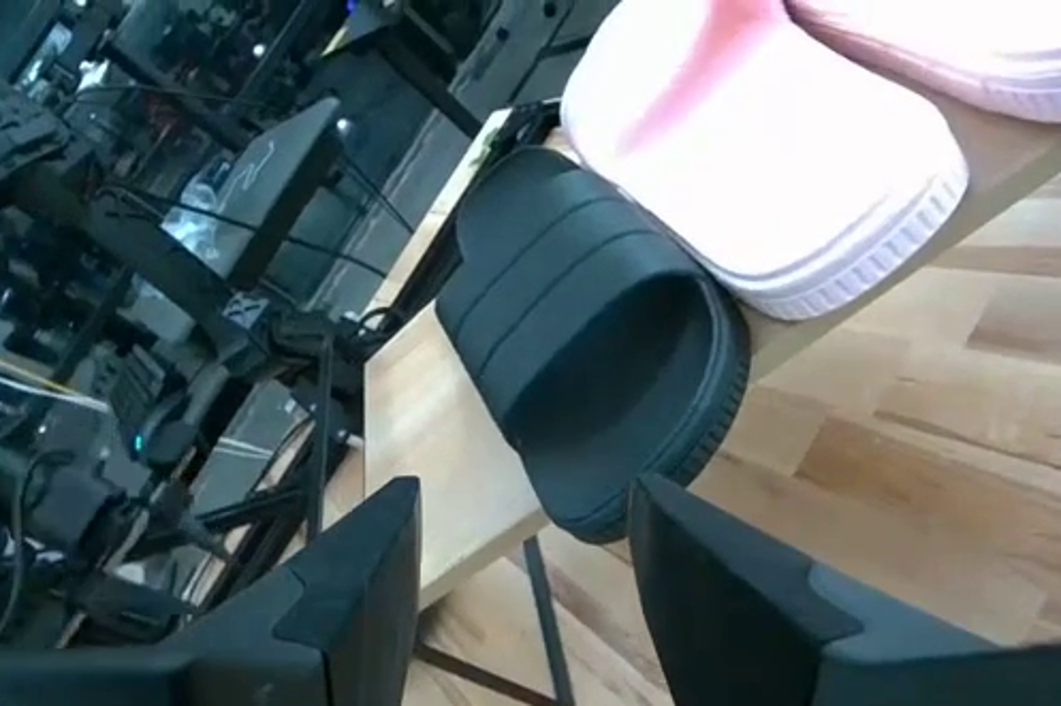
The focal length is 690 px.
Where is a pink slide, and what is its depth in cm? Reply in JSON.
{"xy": [784, 156], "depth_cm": 23.1}
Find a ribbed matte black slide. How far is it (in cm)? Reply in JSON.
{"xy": [594, 327], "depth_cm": 23.8}
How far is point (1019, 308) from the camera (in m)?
0.33
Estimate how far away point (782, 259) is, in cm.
20.8
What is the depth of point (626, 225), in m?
0.25
